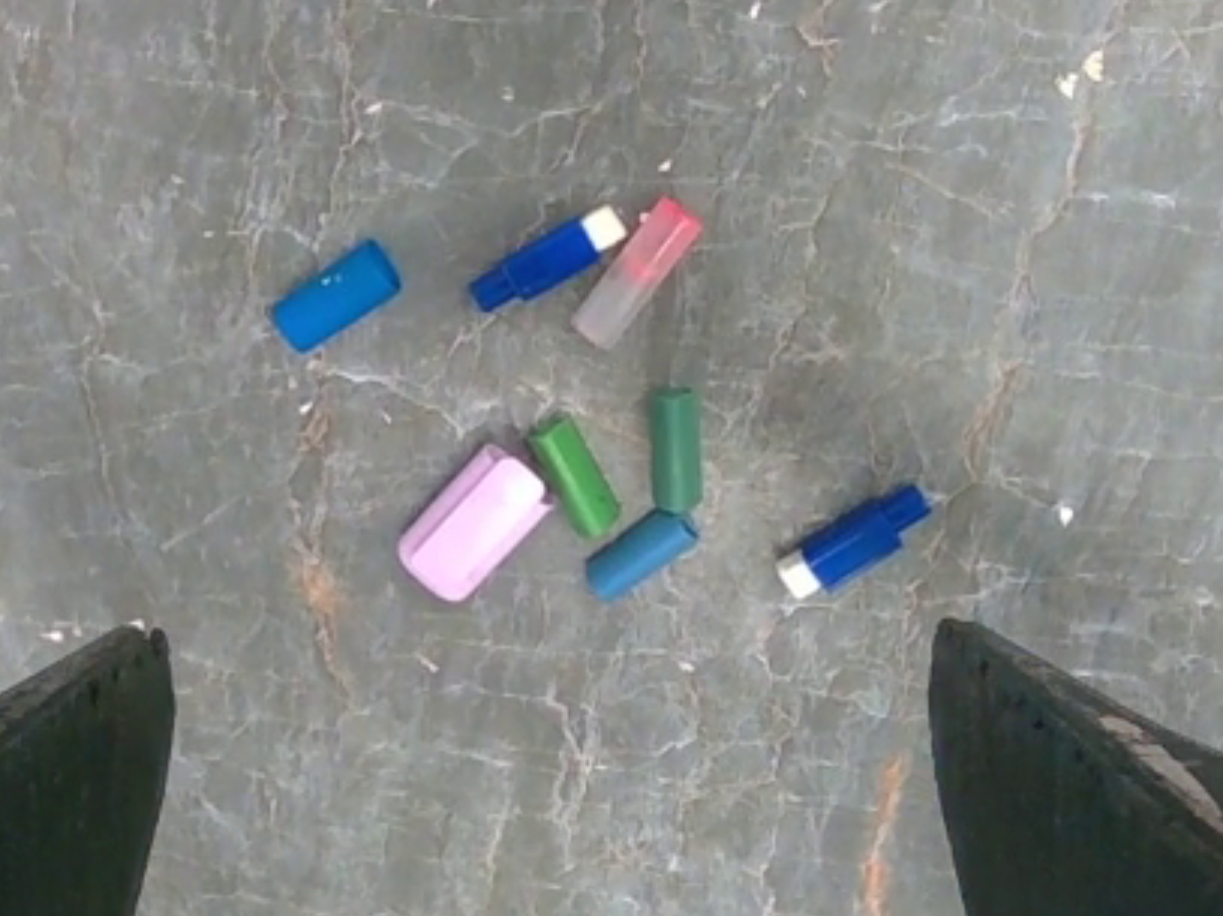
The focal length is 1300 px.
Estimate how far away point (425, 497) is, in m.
0.350
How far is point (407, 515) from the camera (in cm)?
35.2
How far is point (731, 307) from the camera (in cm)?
32.7
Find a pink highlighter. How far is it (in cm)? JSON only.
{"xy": [491, 509], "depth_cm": 33.2}
